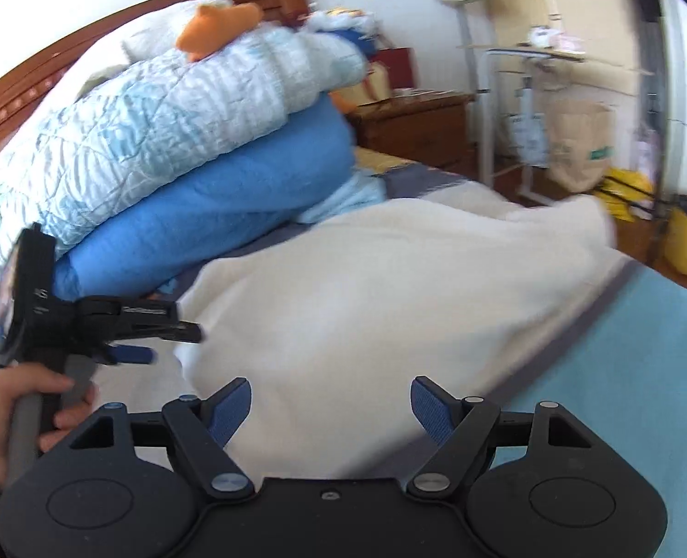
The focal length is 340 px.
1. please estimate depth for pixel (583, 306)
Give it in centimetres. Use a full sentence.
Pixel (583, 306) appears at a camera distance of 30.3 cm.
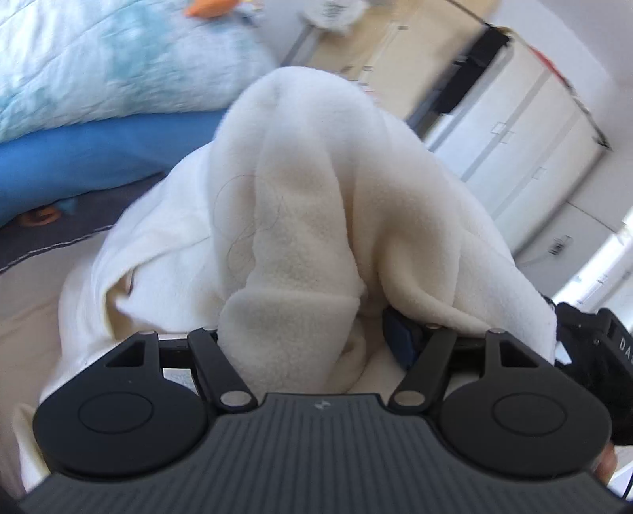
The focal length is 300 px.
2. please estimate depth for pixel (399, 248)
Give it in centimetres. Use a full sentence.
Pixel (399, 248) appears at a camera distance of 10.2 cm.
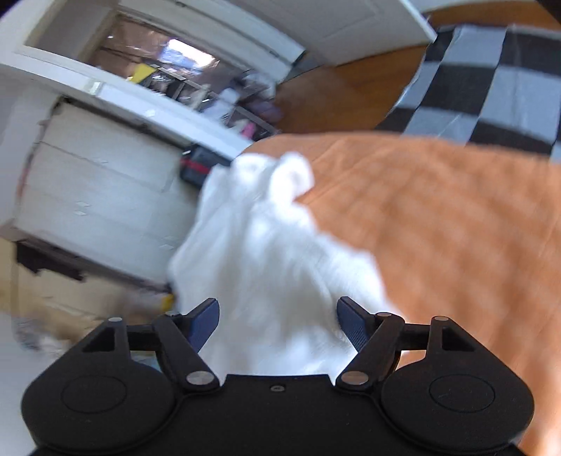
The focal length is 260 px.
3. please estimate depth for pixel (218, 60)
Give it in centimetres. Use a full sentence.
Pixel (218, 60) appears at a camera distance of 208.5 cm.
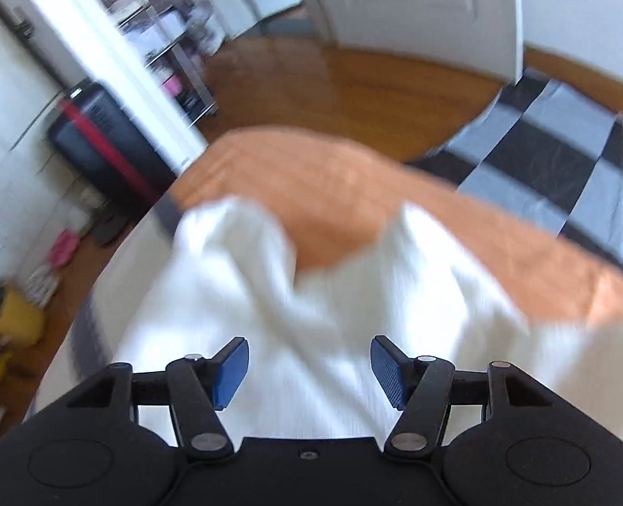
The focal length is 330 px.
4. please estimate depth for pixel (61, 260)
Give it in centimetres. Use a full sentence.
Pixel (61, 260) appears at a camera distance of 120.7 cm.
